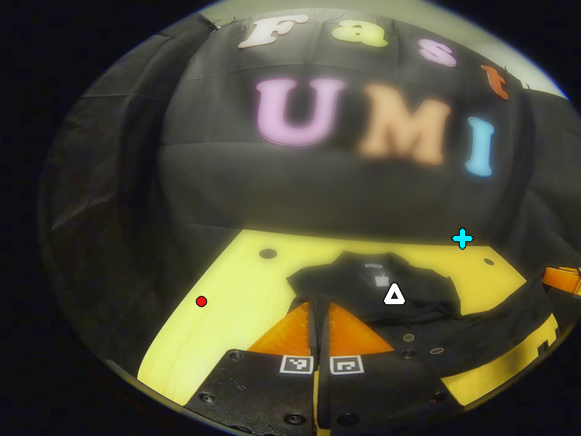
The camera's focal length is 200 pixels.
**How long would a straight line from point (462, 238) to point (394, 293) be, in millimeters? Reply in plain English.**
Point (462, 238) and point (394, 293) are 549 mm apart.

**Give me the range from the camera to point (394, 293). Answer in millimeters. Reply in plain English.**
The camera depth at point (394, 293) is 343 mm.

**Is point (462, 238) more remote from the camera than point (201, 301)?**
Yes

